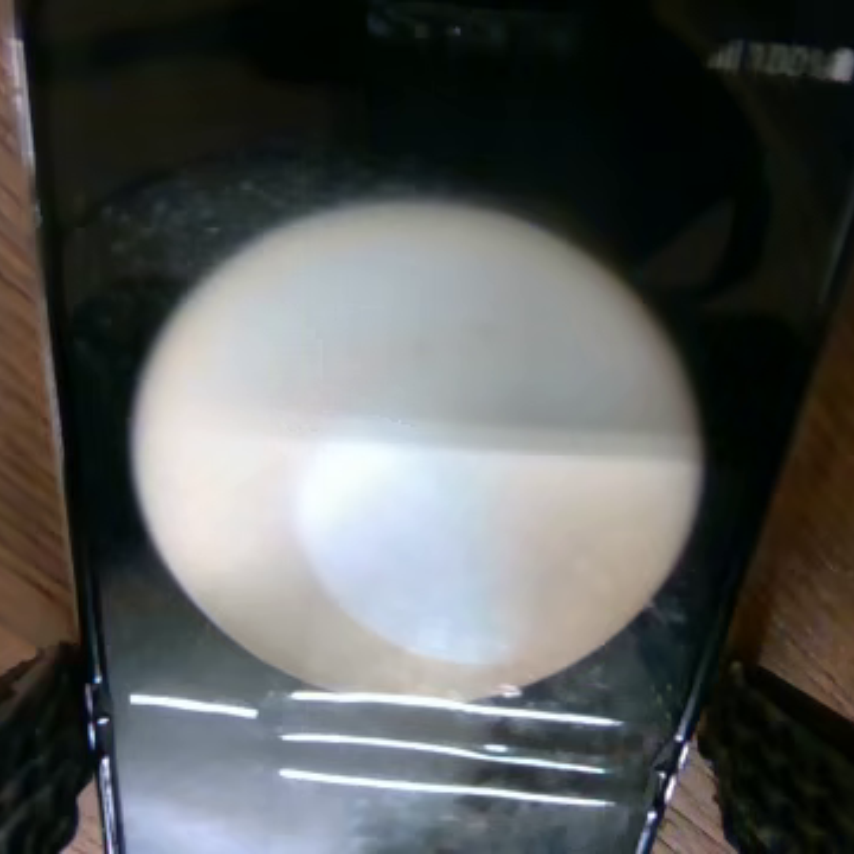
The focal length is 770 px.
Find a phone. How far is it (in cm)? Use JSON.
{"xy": [670, 126], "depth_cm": 6.5}
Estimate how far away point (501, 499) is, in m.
0.077
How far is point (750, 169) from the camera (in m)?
0.067
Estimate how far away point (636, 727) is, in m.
0.095
